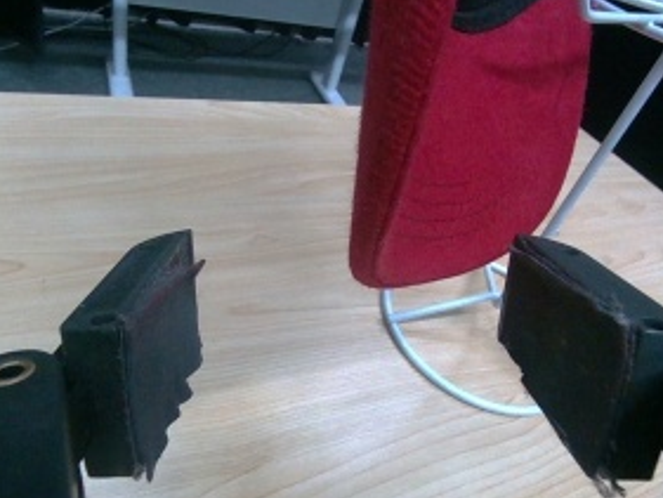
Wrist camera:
Measure how far the surface at [312, 48] and the surface at [480, 369] are from each other. No need to be exact. Tell me briefly.
Answer:
About 2037 millimetres.
How far does the camera sit from the surface at [128, 218]? No need to be exact. Answer in a sentence.
Answer:
I'd estimate 325 millimetres.
Are the camera and the surface at [272, 237] more than 800 millimetres apart?
Answer:
no
Which one is closer to the lens, the surface at [185, 20] or the surface at [15, 175], in this image? Tell me briefly.
Answer:
the surface at [15, 175]
